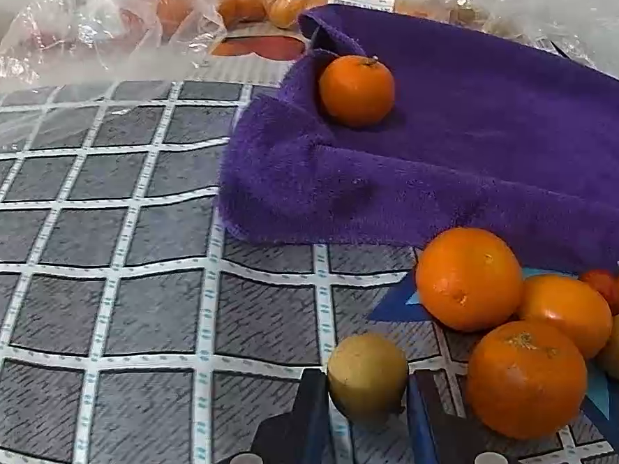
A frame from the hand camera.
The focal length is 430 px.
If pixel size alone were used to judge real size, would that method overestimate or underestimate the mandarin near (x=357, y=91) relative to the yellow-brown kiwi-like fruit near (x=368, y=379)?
underestimate
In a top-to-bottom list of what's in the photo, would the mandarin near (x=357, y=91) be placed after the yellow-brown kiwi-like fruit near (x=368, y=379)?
no
